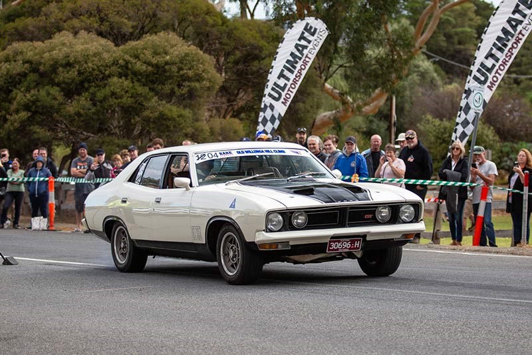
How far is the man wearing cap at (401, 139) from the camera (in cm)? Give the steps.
Edge pixels: (401, 132), (401, 149)
Physical size: about 38.0 cm
Apparent size = 149 - 132 = 17 px
Focal length: about 960 px
Distance = focal length * physical size / apparent size = 960 * 38.0 / 17 = 2145.9 cm
